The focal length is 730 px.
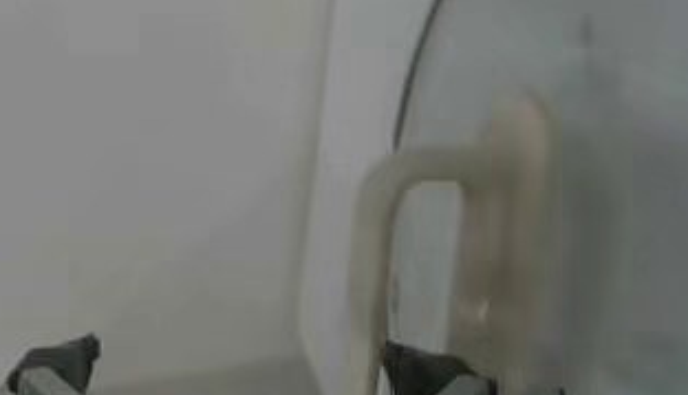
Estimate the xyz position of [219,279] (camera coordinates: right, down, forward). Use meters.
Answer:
(-0.091, 0.058, 0.516)

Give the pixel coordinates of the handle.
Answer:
(468, 248)

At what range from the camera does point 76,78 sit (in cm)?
43.6

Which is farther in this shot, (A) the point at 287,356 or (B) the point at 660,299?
(A) the point at 287,356

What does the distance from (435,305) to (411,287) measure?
0.026 metres

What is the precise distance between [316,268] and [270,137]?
9.2 cm

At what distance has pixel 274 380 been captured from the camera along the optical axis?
22.10 inches

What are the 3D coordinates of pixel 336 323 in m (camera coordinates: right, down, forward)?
(-0.007, 0.076, 0.448)

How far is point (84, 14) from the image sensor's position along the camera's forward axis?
423 mm

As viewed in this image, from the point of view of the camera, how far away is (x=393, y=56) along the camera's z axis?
1.193 feet

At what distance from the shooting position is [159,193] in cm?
48.0

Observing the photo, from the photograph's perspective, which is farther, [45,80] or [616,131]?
[45,80]

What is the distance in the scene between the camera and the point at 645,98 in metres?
0.196

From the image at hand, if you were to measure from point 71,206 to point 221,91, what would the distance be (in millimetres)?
127

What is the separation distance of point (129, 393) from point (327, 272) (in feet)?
0.629

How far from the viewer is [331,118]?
0.457 m

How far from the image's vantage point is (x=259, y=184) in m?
0.497

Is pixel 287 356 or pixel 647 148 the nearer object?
pixel 647 148
